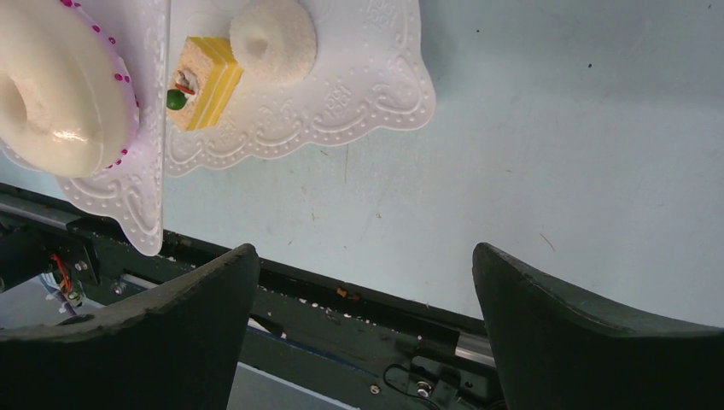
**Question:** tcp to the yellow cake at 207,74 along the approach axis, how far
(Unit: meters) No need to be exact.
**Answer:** 0.14 metres

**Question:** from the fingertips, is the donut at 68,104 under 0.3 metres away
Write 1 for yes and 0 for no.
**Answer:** 1

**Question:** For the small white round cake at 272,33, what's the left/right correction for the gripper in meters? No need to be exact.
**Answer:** left by 0.06 metres

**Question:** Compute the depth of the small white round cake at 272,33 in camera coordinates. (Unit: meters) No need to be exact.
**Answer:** 0.23 metres

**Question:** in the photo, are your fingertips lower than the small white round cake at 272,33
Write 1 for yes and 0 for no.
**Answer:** 1

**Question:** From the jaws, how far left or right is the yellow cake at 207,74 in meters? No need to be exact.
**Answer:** left by 0.11 metres

